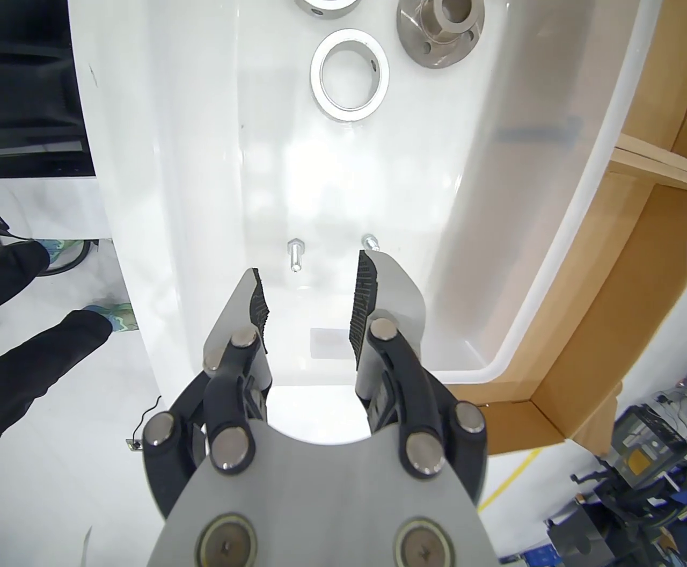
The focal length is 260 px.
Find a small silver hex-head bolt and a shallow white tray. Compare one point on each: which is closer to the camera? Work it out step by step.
Small silver hex-head bolt: pixel (294, 253), depth ~ 21.3 cm
Shallow white tray: pixel (541, 257), depth ~ 13.5 cm
Depths: 13.5 < 21.3
Closer to the camera: shallow white tray
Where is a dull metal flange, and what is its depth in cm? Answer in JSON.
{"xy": [441, 33], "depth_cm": 14.2}
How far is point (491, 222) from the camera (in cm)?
17.7
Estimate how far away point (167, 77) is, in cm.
15.7
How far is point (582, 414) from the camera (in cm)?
28.8
